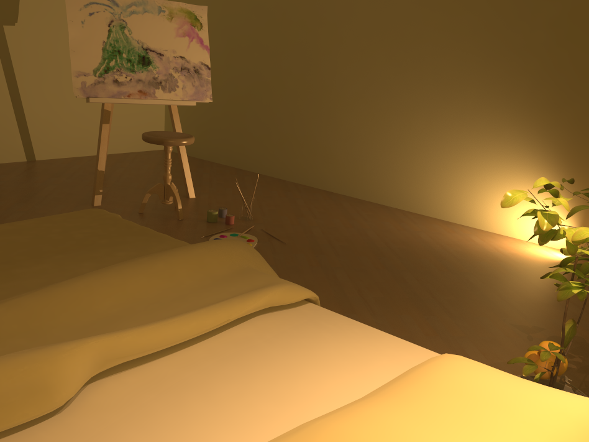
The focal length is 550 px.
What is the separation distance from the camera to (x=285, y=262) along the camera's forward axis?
10.3 feet

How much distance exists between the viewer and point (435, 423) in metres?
0.90

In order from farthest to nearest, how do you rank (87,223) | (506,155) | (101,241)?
(506,155)
(87,223)
(101,241)

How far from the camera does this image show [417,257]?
3.44 m

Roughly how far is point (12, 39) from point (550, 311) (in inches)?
182

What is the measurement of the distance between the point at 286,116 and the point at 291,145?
27cm

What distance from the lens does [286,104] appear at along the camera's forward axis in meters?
5.15

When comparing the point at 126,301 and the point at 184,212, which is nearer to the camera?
the point at 126,301

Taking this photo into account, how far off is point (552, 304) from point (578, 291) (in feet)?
5.73

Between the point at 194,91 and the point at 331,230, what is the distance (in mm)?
1518

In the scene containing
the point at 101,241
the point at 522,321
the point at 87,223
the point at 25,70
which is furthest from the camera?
the point at 25,70

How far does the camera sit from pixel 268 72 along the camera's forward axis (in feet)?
17.1

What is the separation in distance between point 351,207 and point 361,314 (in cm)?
201

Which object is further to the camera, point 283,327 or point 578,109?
point 578,109

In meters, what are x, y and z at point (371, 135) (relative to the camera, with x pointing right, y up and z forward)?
(0.65, 0.72, 4.66)

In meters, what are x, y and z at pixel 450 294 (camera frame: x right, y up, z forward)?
(0.82, -0.39, 2.90)

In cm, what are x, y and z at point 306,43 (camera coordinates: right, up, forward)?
(11, 157, 490)

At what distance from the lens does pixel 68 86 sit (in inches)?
205

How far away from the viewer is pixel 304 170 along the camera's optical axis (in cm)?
515

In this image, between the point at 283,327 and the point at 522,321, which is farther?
the point at 522,321

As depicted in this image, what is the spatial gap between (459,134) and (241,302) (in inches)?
125

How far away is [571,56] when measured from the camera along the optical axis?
3664 mm

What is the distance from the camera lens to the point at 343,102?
4.77 meters
